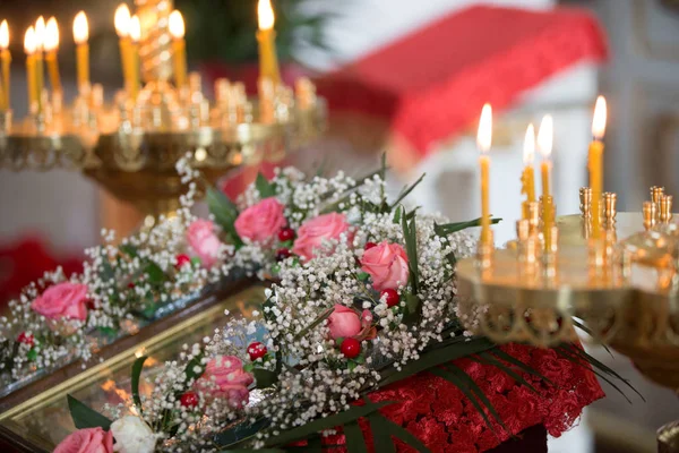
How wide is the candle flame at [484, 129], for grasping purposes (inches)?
0.4 inches
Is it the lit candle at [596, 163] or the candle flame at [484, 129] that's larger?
the lit candle
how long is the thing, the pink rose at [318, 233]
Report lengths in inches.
2.5 inches
